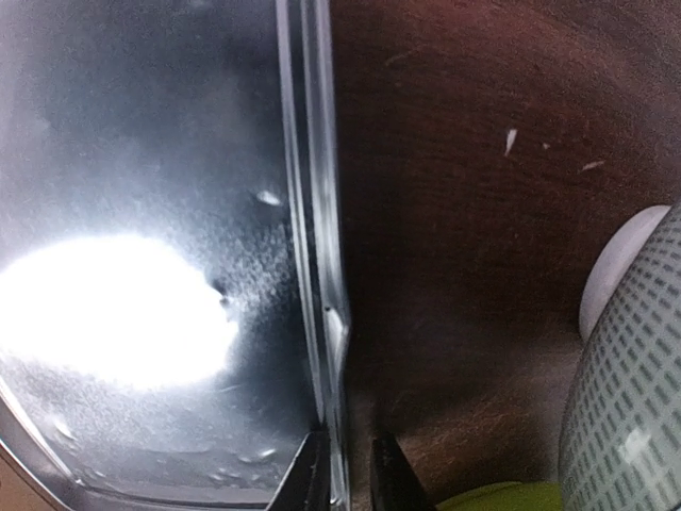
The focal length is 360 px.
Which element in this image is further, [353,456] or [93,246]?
[353,456]

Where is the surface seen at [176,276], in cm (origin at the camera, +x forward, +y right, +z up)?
(6.8, -3.5, -0.5)

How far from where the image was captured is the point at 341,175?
0.06 meters

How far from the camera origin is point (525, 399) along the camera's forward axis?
9.7 cm

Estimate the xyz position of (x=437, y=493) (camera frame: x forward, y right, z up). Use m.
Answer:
(0.117, 0.036, -0.094)

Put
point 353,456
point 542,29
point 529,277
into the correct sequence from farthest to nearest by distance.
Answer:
point 353,456
point 529,277
point 542,29

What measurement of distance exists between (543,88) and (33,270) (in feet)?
0.40

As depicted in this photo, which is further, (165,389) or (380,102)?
(165,389)

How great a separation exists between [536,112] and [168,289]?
8.3cm

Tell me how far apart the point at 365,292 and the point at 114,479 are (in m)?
0.12

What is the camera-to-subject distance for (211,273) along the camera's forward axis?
69 millimetres

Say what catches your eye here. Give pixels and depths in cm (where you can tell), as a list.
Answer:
- patterned saucer (629, 373)
- silver lid (139, 213): 6.3 cm

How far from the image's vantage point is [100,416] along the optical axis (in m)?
0.08

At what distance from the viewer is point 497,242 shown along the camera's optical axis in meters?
0.07

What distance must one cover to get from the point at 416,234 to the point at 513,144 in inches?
1.05

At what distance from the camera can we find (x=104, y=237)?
0.06m

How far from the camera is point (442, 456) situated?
10.4cm

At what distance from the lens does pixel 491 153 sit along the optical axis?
0.06m
